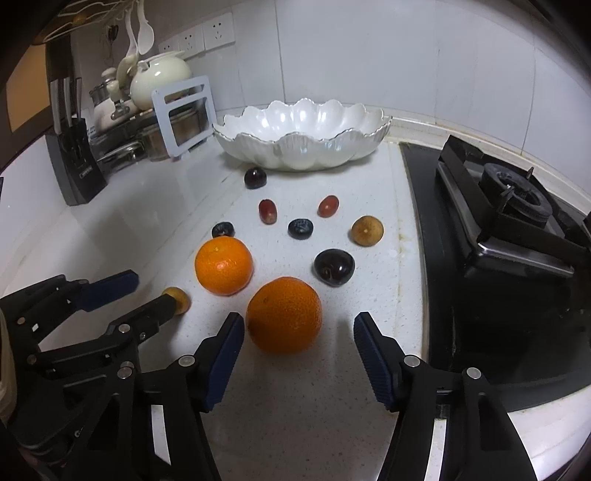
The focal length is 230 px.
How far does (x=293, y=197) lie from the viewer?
0.258 m

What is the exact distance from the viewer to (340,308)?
0.157 metres

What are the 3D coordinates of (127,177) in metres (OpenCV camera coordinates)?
(-0.411, -0.184, 0.411)

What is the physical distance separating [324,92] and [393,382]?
521 mm

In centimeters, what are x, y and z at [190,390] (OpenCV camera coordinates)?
(-3.6, 4.6, 6.0)

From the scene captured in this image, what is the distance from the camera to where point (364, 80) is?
1.176ft

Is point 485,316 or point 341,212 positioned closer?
point 485,316

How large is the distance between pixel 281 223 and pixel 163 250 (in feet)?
0.428

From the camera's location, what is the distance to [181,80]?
35.1 cm

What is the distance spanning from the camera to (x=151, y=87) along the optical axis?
316mm

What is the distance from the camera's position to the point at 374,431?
9.6 centimetres

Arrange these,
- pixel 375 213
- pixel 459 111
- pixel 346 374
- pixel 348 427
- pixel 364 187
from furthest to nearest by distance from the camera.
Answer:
pixel 459 111 → pixel 364 187 → pixel 375 213 → pixel 346 374 → pixel 348 427

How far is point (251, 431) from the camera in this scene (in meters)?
0.101

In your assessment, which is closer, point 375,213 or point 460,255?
point 460,255

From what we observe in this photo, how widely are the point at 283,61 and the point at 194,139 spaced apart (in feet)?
0.879

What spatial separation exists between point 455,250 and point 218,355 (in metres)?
0.210

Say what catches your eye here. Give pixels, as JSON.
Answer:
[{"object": "cream teapot", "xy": [159, 80]}, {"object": "knife block", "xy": [76, 163]}, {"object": "gas hob", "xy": [510, 222]}]

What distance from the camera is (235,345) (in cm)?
10.1
